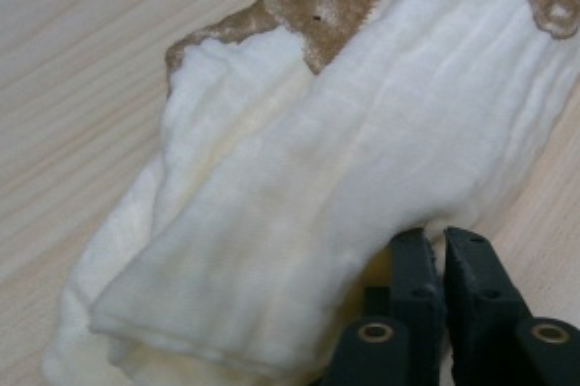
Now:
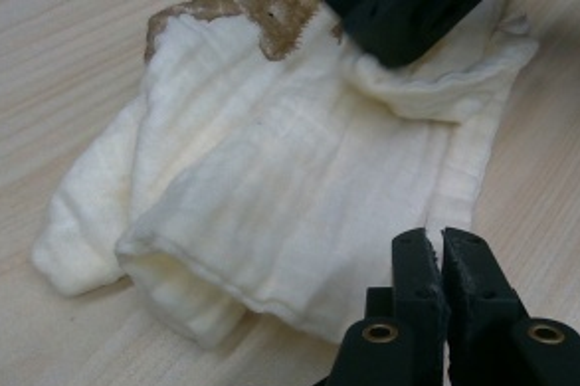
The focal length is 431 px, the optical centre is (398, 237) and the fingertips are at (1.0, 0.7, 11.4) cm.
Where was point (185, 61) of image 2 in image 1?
[205, 104]
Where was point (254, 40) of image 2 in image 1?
[297, 55]
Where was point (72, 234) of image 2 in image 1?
[85, 337]
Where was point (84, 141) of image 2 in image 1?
[104, 206]
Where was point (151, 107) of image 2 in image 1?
[167, 172]
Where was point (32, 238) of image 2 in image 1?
[45, 340]
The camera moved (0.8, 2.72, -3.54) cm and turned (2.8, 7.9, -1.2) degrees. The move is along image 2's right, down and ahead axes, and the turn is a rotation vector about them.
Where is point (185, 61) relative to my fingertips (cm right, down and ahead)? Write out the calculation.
In image 1: (205, 104)
Lens distortion: small
With the camera's turn undone = (205, 104) rotated by (-2.8, -7.9, 1.2) degrees = (135, 113)
Parallax in y = 113 - 61 = 52 px
Pixels from centre = 113 - 237 = -124 px
Depth = (focal length · move down - pixels from centre · move ahead) / parallax = (431 · 2.72 - (-124) · (-3.54)) / 52 = (1172.32 - 438.96) / 52 = 733.36 / 52 = 14.1 cm
Right of the camera = (x - centre x) · depth / focal length = (185 - 398) · 14.1 / 431 = -7.0 cm
Down from the camera = (y - centre y) · depth / focal length = (61 - 237) · 14.1 / 431 = -5.8 cm
Offset = (right, down, depth) - fingertips = (-7.0, -5.8, 14.1) - (1.0, 0.7, 11.4) = (-8.0, -6.5, 2.7) cm
Would closing now pinch that exact spot? no
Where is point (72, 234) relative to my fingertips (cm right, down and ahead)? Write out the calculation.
In image 1: (85, 337)
Lens distortion: small
With the camera's turn undone = (85, 337) rotated by (-2.8, -7.9, 1.2) degrees = (-25, 365)
Parallax in y = 365 - 234 = 131 px
Pixels from centre = 365 - 237 = 128 px
Depth = (focal length · move down - pixels from centre · move ahead) / parallax = (431 · 2.72 - 128 · (-3.54)) / 131 = (1172.32 - (-453.12)) / 131 = 1625.44 / 131 = 12.4 cm
Right of the camera = (x - centre x) · depth / focal length = (72 - 398) · 12.4 / 431 = -9.4 cm
Down from the camera = (y - centre y) · depth / focal length = (234 - 237) · 12.4 / 431 = -0.1 cm
Offset = (right, down, depth) - fingertips = (-9.4, -0.1, 12.4) - (1.0, 0.7, 11.4) = (-10.4, -0.8, 1.0) cm
Would closing now pinch that exact spot? no
